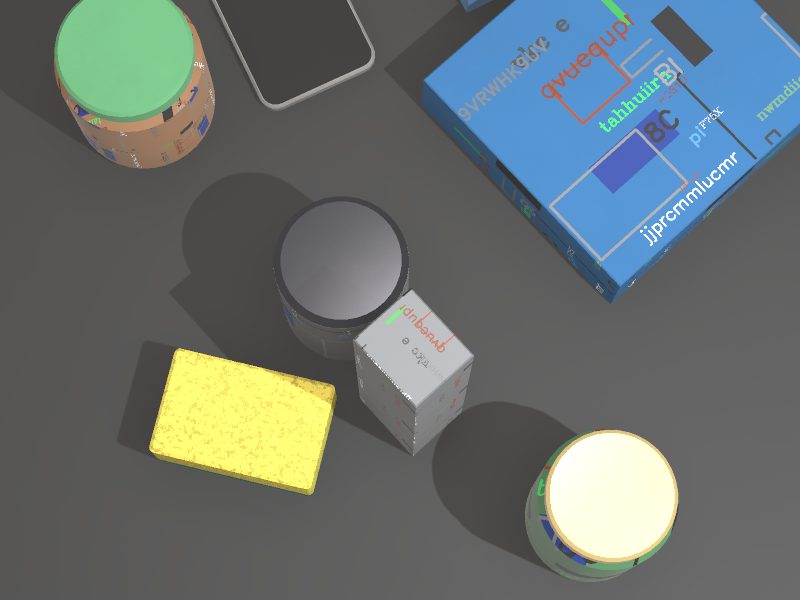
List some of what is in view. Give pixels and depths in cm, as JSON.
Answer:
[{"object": "box", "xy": [412, 371], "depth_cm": 96.2}, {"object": "jar", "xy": [601, 505], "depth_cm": 101.3}]

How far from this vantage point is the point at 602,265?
111.9cm

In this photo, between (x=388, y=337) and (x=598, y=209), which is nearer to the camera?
(x=388, y=337)

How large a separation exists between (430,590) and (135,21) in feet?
1.204

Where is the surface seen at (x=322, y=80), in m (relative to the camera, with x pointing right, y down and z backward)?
(-0.047, -0.134, -1.187)

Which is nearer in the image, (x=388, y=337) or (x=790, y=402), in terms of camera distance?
(x=388, y=337)

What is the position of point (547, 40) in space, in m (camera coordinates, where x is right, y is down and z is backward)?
(0.087, -0.153, -1.147)

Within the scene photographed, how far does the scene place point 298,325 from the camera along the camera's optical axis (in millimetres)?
1100

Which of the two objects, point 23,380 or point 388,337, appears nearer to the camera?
point 388,337

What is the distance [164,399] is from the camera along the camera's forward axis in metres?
1.114

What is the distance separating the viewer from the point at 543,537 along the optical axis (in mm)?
1055

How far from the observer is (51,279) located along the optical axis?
46.05 inches

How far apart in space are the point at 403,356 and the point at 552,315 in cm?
22.2

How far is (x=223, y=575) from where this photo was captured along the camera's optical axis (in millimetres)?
1134

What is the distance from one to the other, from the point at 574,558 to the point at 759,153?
0.893 feet

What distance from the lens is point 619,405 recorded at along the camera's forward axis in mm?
1155

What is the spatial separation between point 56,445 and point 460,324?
0.249 metres

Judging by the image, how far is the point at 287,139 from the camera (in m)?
1.188
